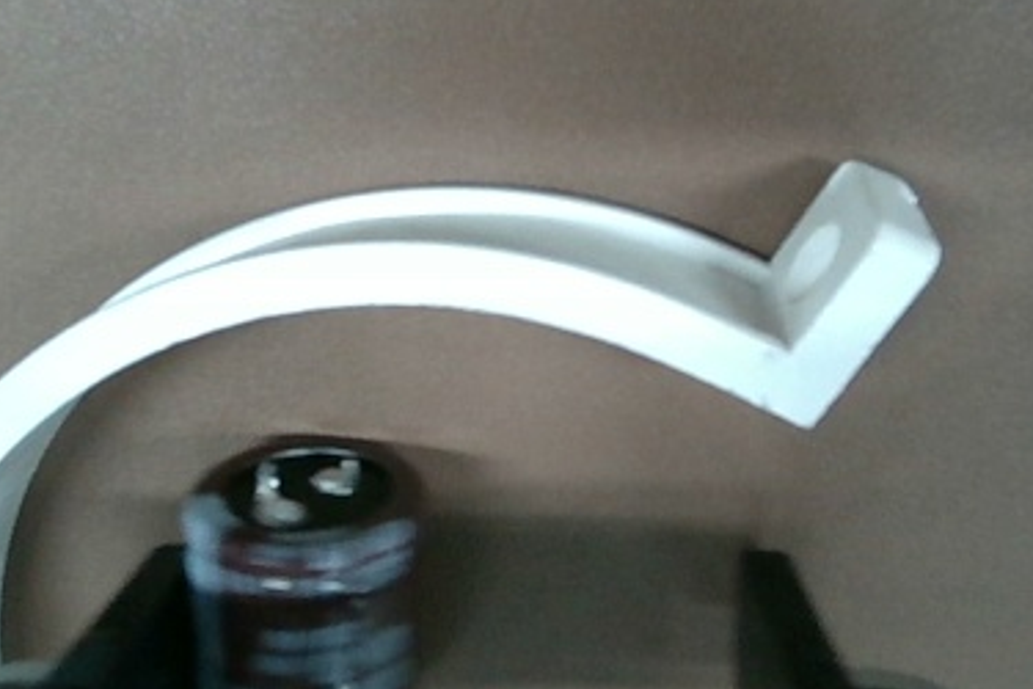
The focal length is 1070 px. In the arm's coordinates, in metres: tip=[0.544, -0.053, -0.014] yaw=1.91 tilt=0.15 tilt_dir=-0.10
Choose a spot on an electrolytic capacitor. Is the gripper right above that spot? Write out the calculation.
Electrolytic capacitor: pixel (312, 651)
Spot straight below the gripper: (470, 621)
Offset right in the picture ≈ -0.016 m
Offset up in the picture ≈ 0.016 m, after correcting for the viewing angle (in raw pixels, the point is below the landing spot)
Picture right, in the arm's axes = (cos(yaw), sin(yaw)) = (cos(1.91), sin(1.91)) = (-0.333, 0.943)
Picture up, in the arm's axes = (-sin(yaw), cos(yaw)) = (-0.943, -0.333)
Move = offset right × picture right + offset up × picture up = -0.016 × (-0.333, 0.943) + 0.016 × (-0.943, -0.333) = (-0.010, -0.020) m
New position = tip + move = (0.544, -0.053) + (-0.010, -0.020) = (0.534, -0.073) m
Length of the move = √((-0.010)² + (-0.020)²) = 0.022 m
Lined up (within 0.02 m)? 0.022 ≥ 0.02, so no
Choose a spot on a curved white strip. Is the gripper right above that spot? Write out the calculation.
Curved white strip: pixel (477, 257)
Spot straight below the gripper: (470, 621)
Offset right in the picture ≈ 0.007 m
Offset up in the picture ≈ 0.066 m
Picture right, in the arm's axes = (cos(yaw), sin(yaw)) = (cos(1.91), sin(1.91)) = (-0.333, 0.943)
Picture up, in the arm's axes = (-sin(yaw), cos(yaw)) = (-0.943, -0.333)
Move = offset right × picture right + offset up × picture up = 0.007 × (-0.333, 0.943) + 0.066 × (-0.943, -0.333) = (-0.065, -0.015) m
New position = tip + move = (0.544, -0.053) + (-0.065, -0.015) = (0.479, -0.068) m
Length of the move = √((-0.065)² + (-0.015)²) = 0.067 m
Lined up (within 0.02 m)? 0.067 ≥ 0.02, so no
